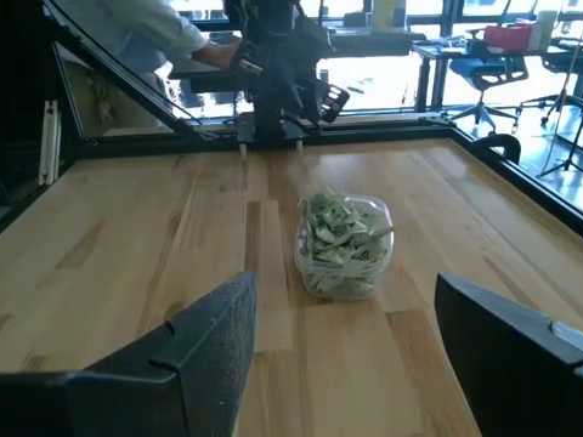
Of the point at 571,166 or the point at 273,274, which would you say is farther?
the point at 571,166

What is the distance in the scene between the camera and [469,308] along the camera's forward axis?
3.34 inches

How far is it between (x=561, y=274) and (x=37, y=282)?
0.553 metres

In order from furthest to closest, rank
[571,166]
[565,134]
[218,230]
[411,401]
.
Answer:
[565,134]
[571,166]
[218,230]
[411,401]

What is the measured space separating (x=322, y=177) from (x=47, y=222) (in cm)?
39.0

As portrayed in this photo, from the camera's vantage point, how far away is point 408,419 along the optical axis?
0.897 feet

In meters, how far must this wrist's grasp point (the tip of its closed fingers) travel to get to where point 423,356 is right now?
0.249

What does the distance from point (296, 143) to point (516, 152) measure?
1.299ft

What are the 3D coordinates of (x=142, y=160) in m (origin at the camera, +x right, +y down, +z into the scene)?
(-0.267, -0.104, 0.726)

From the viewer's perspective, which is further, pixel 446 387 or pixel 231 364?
pixel 446 387

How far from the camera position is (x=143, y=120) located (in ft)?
2.807

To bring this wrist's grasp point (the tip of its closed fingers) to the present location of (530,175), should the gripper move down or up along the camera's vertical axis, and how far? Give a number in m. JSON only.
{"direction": "up", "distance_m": 0.085}

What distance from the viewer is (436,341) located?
33.1 cm

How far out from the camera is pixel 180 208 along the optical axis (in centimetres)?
56.0

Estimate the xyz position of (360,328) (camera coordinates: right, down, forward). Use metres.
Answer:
(0.062, 0.098, 0.350)

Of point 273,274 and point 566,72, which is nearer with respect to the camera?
point 273,274

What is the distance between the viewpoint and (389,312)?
1.196 ft

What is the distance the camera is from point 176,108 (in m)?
0.784

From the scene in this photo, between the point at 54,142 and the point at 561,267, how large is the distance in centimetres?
76.0

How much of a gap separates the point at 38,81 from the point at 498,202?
77.4cm

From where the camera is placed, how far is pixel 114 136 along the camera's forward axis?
0.785 metres

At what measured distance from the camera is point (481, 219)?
19.81 inches

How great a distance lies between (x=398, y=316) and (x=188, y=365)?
32.6cm

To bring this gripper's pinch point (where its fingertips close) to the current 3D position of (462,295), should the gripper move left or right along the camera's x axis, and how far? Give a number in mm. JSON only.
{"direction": "right", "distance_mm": 22}

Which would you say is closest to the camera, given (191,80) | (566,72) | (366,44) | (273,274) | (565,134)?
(273,274)

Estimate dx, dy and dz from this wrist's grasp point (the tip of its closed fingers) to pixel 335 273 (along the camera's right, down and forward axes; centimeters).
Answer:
(2.5, 3.2, 25.1)

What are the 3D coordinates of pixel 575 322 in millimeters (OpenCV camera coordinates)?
(258, 94, 342)
